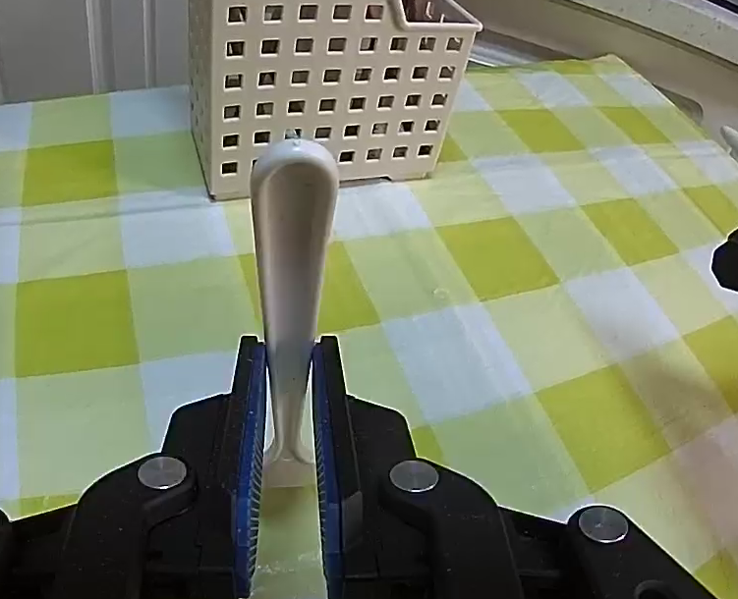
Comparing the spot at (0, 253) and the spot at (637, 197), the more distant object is the spot at (637, 197).
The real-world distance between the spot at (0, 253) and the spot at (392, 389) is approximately 8.1 inches.
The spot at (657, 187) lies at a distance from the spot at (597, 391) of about 8.4 inches.
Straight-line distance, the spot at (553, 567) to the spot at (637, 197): 15.1 inches.
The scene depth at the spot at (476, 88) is 18.2 inches.
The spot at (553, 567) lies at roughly 2.8 inches from the camera.
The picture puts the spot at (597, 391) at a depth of 11.1 inches.
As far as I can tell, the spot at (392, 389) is 10.4 inches from the camera.
